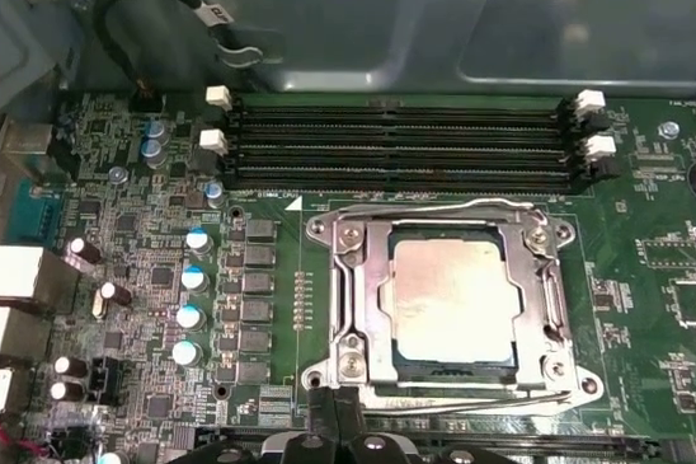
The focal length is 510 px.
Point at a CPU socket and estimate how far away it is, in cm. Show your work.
Pixel: (448, 322)
Opposite edges: (450, 205), (452, 411)
Size in the image = sqrt((452 - 450)^2 + (411 - 205)^2) = 206 px
Actual size: about 7.5 cm
Depth = focal length * actual size / size in the image = 510 * 7.5 / 206 = 18.6 cm
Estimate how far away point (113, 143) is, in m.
0.21
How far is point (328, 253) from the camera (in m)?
0.19
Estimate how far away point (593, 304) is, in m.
0.18
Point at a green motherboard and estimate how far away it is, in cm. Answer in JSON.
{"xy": [635, 267], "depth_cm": 18.9}
